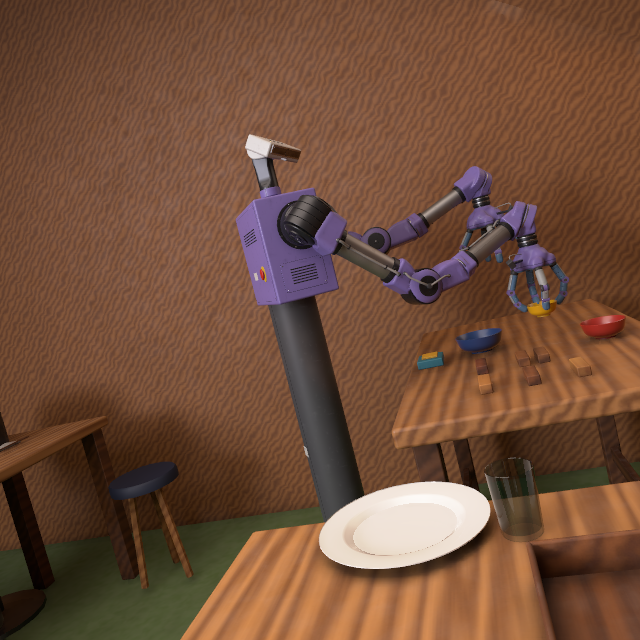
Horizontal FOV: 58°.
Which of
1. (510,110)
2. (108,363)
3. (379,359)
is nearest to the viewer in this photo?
(510,110)

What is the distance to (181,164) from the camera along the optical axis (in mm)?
2889

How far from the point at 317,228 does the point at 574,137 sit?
1548mm

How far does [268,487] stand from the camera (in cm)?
303.4

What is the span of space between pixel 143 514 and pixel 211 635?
105.17 inches

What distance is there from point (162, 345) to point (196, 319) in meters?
0.25

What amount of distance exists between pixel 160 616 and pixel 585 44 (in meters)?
2.91

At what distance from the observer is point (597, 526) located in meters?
0.81

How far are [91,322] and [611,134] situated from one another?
267.9 centimetres

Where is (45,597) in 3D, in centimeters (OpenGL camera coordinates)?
(-127.3, -128.6, -268.6)

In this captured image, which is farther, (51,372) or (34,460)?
(51,372)

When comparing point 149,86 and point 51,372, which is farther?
point 51,372

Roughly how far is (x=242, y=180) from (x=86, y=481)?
1.91 metres

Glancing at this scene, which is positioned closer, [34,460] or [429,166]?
[34,460]

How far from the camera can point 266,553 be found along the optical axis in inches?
38.59

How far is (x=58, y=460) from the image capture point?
3.31 m

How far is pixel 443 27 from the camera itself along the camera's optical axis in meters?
2.53

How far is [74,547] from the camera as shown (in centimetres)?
326.3

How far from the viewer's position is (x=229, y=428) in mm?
3037

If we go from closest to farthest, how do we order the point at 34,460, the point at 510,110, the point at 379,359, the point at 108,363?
the point at 34,460 → the point at 510,110 → the point at 379,359 → the point at 108,363

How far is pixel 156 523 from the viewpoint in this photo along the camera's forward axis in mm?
3222

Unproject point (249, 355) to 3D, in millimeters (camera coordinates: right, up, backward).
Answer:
(-359, -181, -2953)

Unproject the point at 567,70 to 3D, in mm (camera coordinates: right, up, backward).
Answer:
(1043, 1052, -2442)
